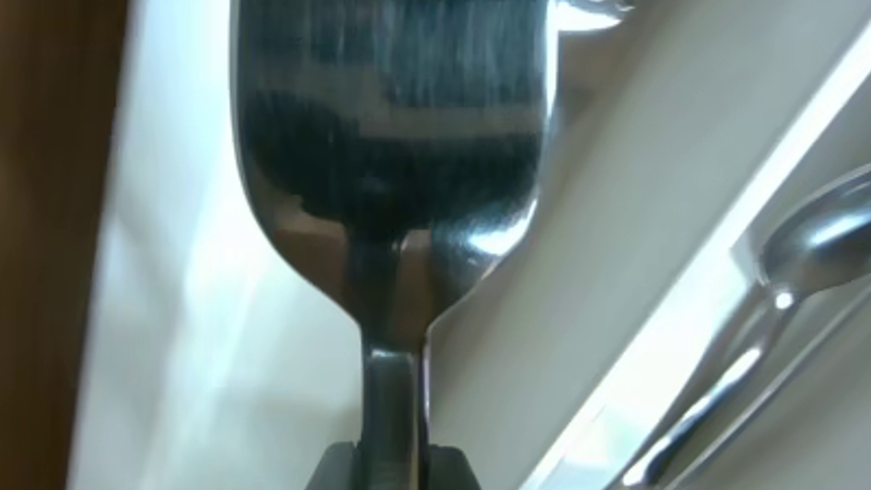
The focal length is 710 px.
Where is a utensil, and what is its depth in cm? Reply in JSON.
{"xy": [392, 47], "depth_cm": 7.3}
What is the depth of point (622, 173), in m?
0.167
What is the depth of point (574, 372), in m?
0.175
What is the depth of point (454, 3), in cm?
7.2
